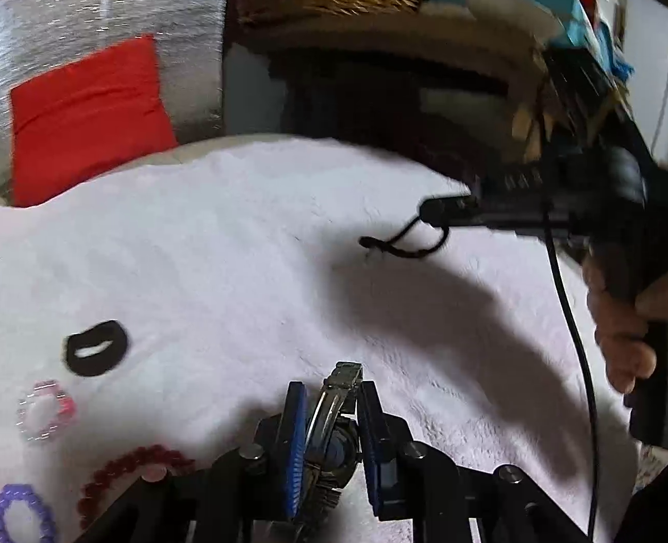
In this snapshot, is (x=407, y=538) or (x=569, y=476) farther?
(x=569, y=476)

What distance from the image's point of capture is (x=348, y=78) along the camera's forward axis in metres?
0.825

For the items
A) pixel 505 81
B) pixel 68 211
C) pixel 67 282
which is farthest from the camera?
pixel 505 81

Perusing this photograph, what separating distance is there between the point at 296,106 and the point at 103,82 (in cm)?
62.3

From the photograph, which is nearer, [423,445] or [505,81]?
[423,445]

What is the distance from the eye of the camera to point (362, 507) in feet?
0.372

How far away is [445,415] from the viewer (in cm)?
15.5

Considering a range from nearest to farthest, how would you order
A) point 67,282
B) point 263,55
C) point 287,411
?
point 287,411 < point 67,282 < point 263,55

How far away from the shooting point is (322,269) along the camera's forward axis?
242 mm

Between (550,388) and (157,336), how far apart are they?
266 mm

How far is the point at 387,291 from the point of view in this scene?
0.759 feet

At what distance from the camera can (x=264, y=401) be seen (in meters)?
0.151

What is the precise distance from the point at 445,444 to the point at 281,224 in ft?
0.733

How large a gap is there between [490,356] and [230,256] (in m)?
0.206

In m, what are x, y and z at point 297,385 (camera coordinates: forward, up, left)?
(0.110, -0.042, 0.014)

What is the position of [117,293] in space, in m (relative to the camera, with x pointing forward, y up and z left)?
(0.197, -0.011, 0.161)

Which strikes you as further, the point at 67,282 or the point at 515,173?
the point at 67,282

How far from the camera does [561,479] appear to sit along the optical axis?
12.2cm

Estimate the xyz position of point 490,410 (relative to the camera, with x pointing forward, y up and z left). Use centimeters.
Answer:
(15.8, -7.9, -9.4)

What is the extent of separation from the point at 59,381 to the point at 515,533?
0.231 m

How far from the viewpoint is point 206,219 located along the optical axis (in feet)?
0.924

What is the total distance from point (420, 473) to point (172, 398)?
0.134 m

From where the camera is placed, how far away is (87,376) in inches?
5.48
